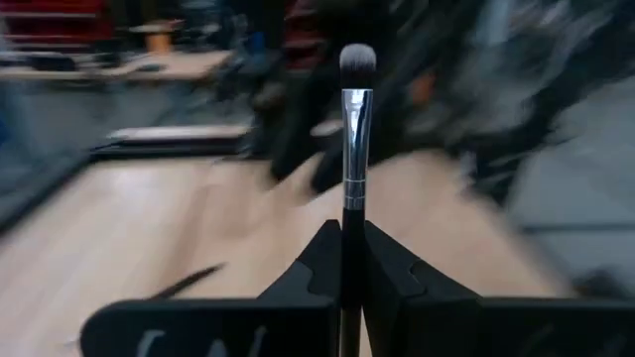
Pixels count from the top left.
Which sits in front relative to the camera, the spot at x=569, y=176 or the spot at x=421, y=248?
Answer: the spot at x=421, y=248
Length of the straight line joining the spot at x=421, y=248 and the spot at x=159, y=40? (in m)
Answer: approx. 2.30 m
How much distance separates the camera from the spot at x=572, y=156? (in m)
Answer: approx. 2.65 m
Give me the range from the camera to the spot at x=159, y=40. (in m)
Answer: approx. 2.11 m
